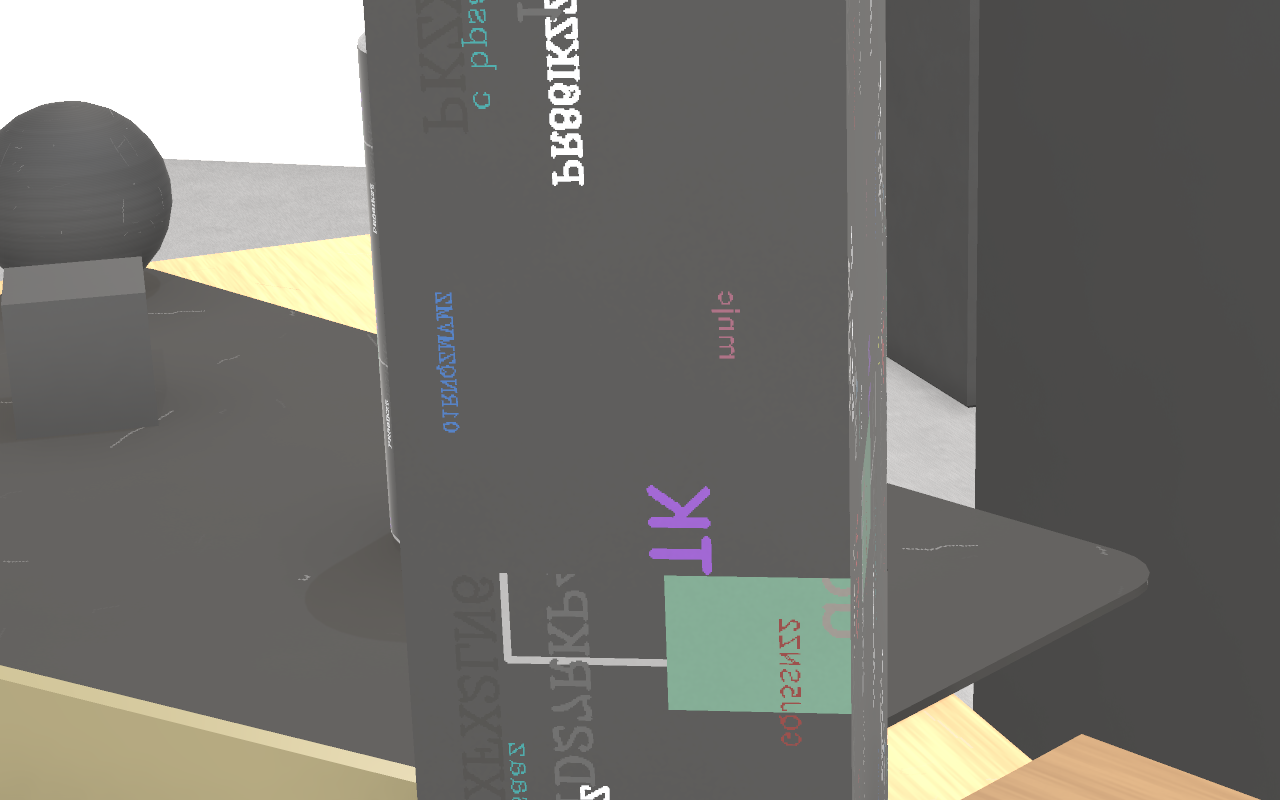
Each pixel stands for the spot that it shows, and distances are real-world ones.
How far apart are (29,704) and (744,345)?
20.4 centimetres

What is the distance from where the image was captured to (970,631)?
0.60 meters

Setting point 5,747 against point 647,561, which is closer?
point 647,561

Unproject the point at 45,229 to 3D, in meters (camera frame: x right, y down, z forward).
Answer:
(-0.196, -0.056, 0.850)

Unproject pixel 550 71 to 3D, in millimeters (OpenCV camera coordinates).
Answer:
(-11, -40, 314)

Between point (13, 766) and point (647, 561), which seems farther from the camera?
point (13, 766)

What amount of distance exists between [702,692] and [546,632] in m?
0.02

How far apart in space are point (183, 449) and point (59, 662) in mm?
145

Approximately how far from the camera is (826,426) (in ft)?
1.06

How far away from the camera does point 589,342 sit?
32.5 centimetres

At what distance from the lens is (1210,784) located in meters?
0.42

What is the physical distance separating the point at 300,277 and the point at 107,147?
88 mm

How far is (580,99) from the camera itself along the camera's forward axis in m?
0.32

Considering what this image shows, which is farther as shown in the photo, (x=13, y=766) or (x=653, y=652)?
(x=13, y=766)

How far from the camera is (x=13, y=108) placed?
432.8 cm

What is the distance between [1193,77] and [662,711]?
0.61m

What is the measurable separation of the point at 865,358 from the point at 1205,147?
556 millimetres

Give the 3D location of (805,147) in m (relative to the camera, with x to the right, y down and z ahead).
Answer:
(0.020, -0.031, 0.313)

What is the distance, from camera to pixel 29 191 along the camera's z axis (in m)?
0.85

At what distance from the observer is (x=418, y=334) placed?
327 mm

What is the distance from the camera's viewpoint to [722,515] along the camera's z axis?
0.33m
